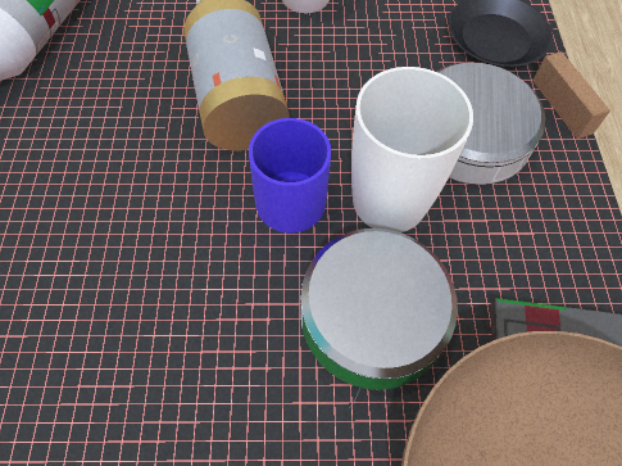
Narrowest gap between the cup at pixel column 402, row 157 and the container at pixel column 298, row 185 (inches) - 0.5 inches
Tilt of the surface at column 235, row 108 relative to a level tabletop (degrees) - 90°
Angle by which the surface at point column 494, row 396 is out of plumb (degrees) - 52°
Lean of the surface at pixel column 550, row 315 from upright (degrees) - 90°
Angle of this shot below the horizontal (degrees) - 63°
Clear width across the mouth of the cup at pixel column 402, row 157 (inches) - 2.3 inches
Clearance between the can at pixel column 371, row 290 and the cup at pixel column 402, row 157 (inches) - 0.4 inches
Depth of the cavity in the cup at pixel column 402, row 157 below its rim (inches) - 3.4 inches
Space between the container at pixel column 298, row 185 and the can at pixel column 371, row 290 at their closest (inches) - 1.0 inches
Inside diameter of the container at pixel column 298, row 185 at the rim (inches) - 1.7 inches
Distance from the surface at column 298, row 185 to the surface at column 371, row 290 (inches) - 2.7 inches
